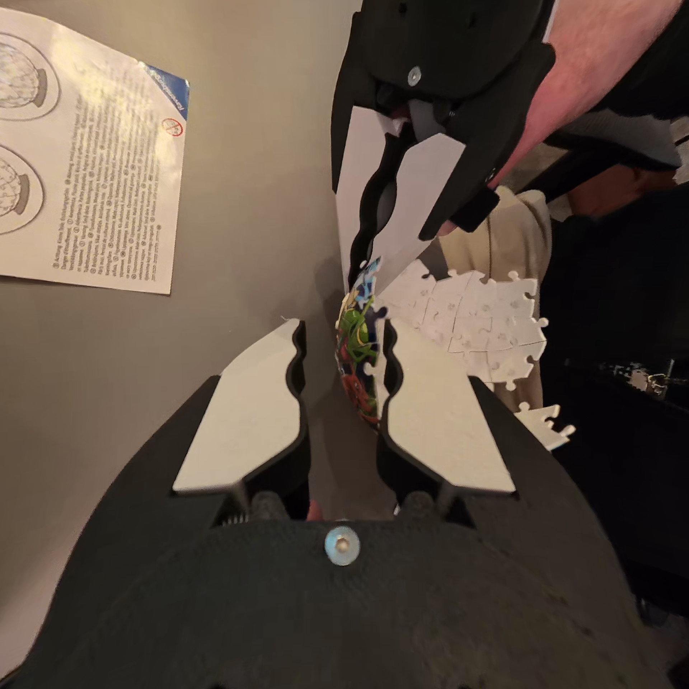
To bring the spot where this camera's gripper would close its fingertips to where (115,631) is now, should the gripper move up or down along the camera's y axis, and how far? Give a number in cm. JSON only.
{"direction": "down", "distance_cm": 5.0}

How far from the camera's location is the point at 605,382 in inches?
9.31

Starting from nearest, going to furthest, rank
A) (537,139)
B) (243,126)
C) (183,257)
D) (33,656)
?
(33,656) → (537,139) → (183,257) → (243,126)

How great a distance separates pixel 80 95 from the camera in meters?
0.169

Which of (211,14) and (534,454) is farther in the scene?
(211,14)

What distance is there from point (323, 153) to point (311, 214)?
0.180 ft

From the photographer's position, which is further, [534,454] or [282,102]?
[282,102]

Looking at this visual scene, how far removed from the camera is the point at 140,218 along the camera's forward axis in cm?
17.5

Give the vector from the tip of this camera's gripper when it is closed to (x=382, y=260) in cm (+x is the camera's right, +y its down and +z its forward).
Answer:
(1.9, -3.2, 0.2)

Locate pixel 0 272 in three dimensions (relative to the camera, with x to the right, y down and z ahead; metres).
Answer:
(-0.175, -0.037, 0.147)

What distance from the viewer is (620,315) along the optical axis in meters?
0.240

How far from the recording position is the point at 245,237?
19.8 cm

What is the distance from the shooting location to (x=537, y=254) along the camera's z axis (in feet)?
1.040

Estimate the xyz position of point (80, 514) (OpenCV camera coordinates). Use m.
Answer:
(-0.136, 0.088, 0.149)

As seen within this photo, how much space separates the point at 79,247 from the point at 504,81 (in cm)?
21.7

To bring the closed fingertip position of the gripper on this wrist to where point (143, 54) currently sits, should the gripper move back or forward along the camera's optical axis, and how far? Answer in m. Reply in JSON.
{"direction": "forward", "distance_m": 0.044}

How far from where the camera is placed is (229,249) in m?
0.193

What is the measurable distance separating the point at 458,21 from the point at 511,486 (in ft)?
0.501

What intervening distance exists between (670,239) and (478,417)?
0.966 ft

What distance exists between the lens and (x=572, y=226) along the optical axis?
1.089ft

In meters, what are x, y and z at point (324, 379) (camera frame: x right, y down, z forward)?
(-0.014, 0.025, 0.205)

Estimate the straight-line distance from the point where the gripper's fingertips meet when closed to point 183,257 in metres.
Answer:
0.118

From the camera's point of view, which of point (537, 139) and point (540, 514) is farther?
point (537, 139)

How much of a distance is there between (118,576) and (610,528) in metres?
0.343

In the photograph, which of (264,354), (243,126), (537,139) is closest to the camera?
(264,354)

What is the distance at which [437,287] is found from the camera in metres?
0.206

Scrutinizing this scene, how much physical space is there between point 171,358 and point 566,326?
330mm
